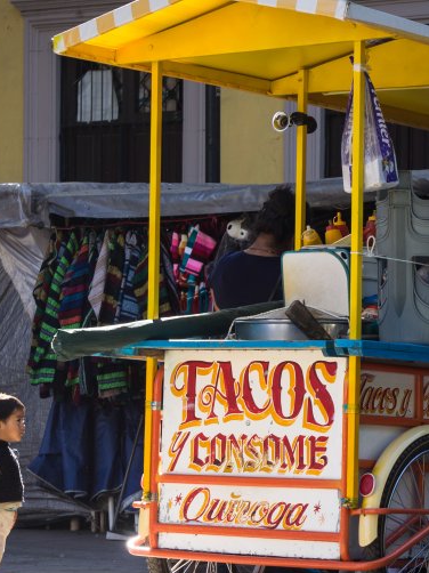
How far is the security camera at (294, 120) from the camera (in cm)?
1078.6
